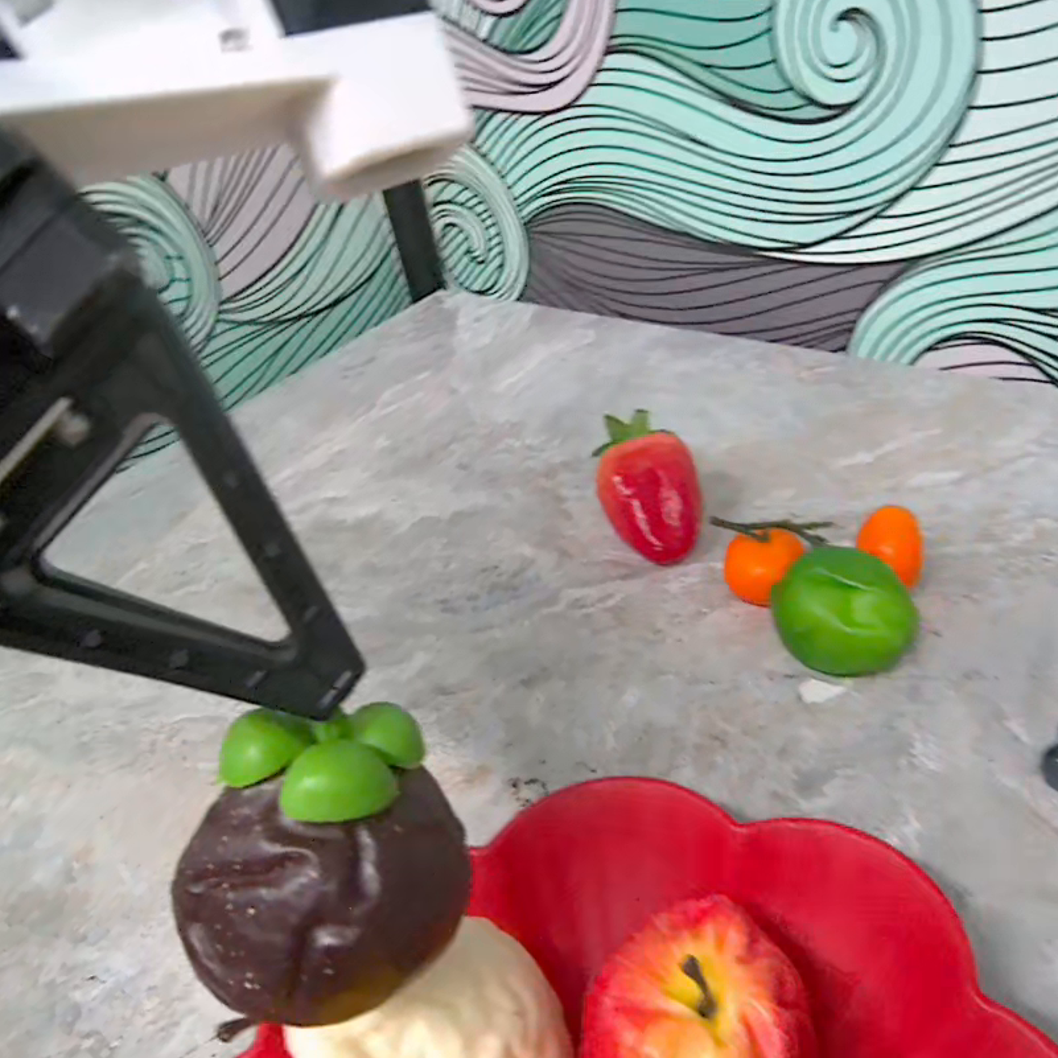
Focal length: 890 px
Consider the fruit bowl at (616, 848). Is the green lime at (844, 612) to its right or its left in the image?
right
Does the width of the green lime fall short of 0.1 m? Write 1 for yes and 0 for no.
1
To land on the fruit bowl at (616, 848), should the green lime move up or down on screen?
down
